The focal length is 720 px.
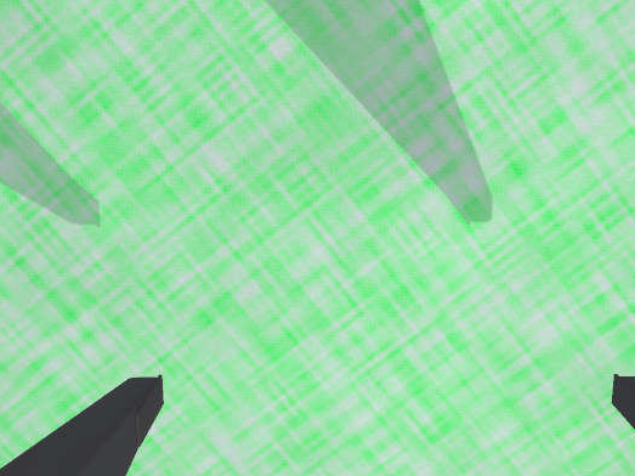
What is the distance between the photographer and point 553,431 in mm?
192

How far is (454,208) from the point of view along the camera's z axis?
0.592 feet

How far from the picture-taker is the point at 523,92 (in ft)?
0.572

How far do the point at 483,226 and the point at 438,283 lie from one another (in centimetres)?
1.9

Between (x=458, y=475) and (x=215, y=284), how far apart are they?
3.31 inches

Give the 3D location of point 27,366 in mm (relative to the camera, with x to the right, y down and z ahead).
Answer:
(-76, 34, 190)

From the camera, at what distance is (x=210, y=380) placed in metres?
0.190

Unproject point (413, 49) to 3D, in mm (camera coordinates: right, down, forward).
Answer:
(23, -46, 173)

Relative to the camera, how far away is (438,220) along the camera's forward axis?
0.594ft

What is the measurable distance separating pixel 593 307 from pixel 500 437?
0.043 meters

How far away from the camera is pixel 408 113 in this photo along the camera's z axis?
0.176m

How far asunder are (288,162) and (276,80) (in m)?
0.020

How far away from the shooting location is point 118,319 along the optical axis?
188 millimetres

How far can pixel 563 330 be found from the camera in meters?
0.186

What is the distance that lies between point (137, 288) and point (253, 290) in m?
0.030

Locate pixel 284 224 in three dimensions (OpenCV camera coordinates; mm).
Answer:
(-8, -4, 182)

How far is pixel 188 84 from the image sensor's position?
0.576 ft
